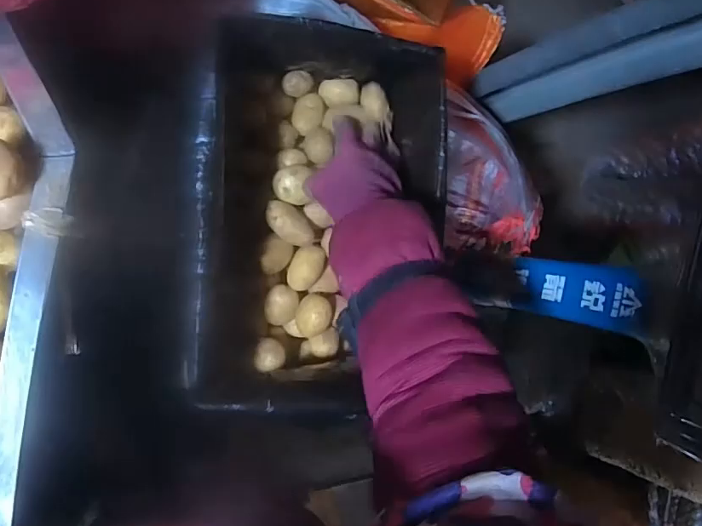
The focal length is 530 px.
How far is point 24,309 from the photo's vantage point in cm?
30.7

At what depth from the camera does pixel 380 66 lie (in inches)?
24.21

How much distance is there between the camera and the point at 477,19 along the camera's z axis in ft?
2.533

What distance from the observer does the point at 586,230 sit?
141.1 centimetres

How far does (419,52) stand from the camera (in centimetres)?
54.3

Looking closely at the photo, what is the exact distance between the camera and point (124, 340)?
2.553ft

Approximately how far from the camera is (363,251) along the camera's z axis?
0.460m

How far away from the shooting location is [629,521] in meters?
1.415

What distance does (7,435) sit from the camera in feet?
0.951
